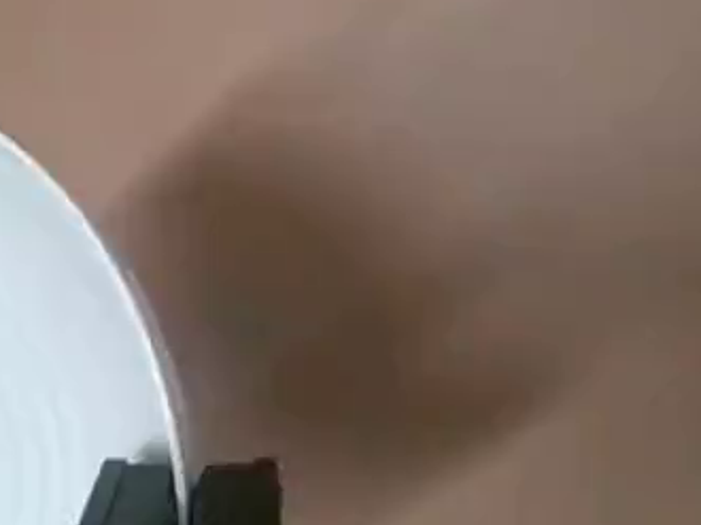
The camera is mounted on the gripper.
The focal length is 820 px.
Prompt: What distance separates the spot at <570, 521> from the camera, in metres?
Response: 0.373 metres

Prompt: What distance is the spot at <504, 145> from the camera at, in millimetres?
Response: 356 millimetres

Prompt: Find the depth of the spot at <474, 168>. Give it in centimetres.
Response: 35.9 centimetres

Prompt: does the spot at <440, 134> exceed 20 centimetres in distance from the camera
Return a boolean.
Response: True

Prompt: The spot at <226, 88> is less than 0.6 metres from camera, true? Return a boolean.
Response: True

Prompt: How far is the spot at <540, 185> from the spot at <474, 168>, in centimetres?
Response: 2.8 centimetres

